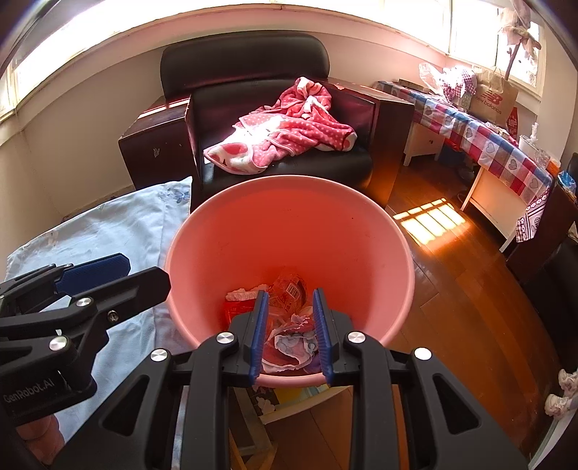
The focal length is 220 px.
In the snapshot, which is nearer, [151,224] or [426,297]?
[151,224]

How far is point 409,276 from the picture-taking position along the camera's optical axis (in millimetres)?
166

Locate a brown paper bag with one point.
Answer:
(495,93)

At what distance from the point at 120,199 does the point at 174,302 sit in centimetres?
25.8

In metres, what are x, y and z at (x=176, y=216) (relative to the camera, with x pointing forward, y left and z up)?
(0.290, 0.162, 0.032)

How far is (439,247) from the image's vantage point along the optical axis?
86.1cm

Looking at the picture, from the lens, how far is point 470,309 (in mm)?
641

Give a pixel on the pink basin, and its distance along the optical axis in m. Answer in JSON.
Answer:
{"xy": [289, 234], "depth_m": 0.303}

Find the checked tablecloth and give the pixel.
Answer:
[498,144]

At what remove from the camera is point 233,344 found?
0.074 meters

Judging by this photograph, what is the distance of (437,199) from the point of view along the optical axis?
1.109 meters

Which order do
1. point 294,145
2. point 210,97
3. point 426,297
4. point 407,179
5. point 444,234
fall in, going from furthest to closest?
point 407,179
point 444,234
point 210,97
point 426,297
point 294,145

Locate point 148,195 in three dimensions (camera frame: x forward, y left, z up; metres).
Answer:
(0.286, 0.215, 0.066)

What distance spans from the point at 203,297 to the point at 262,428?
1.287 ft

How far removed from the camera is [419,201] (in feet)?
3.565

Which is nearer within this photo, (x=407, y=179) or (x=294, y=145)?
(x=294, y=145)

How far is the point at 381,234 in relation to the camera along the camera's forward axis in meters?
0.224

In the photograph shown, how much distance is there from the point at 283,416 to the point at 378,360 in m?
0.372

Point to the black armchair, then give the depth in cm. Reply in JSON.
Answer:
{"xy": [253, 72], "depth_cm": 79.4}

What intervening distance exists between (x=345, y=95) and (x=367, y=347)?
2.797 feet

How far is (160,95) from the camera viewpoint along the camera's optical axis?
822mm
